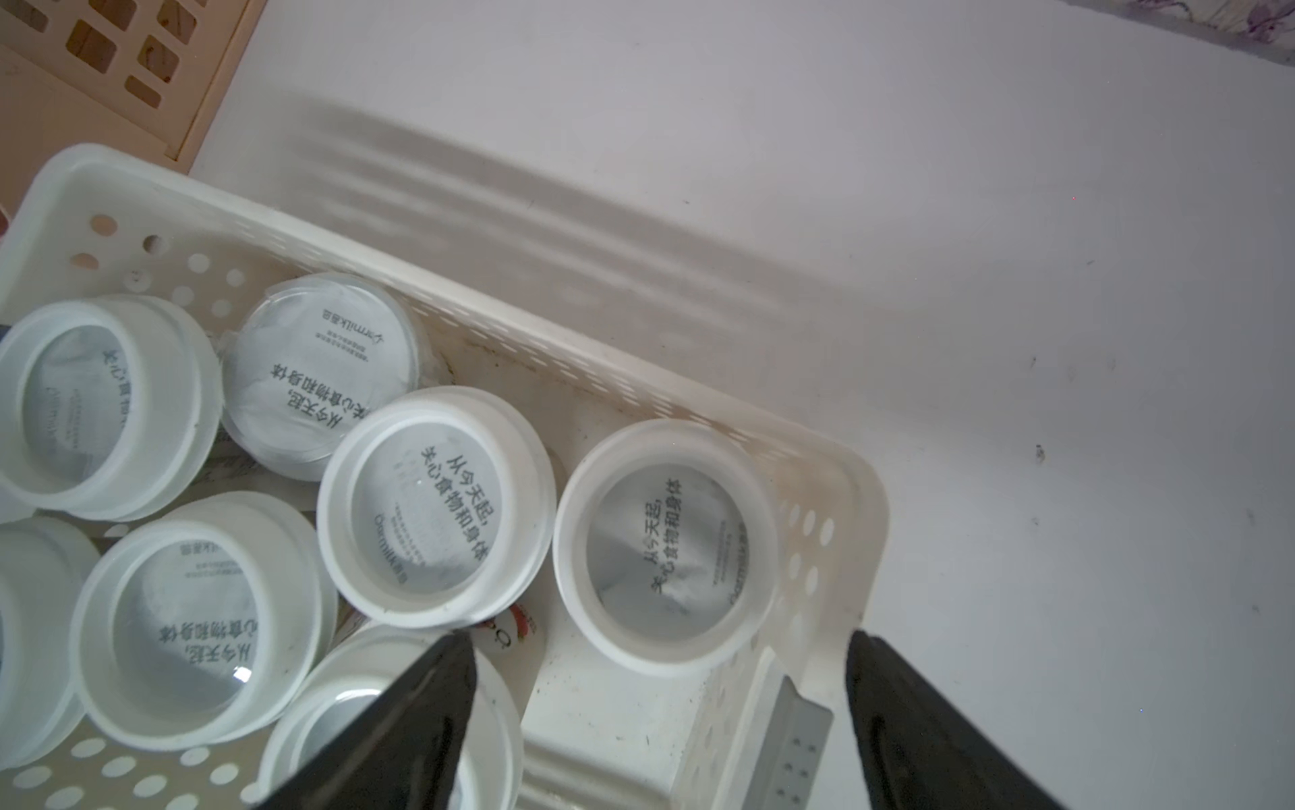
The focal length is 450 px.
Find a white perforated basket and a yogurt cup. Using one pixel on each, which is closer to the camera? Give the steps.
White perforated basket: pixel (119, 226), depth ≈ 17.0 cm
Yogurt cup: pixel (668, 518), depth ≈ 14.1 cm
Compare the depths: 14.1 < 17.0
Closer to the camera: yogurt cup
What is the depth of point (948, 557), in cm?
20.7
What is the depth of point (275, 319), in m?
0.167
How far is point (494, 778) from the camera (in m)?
0.128
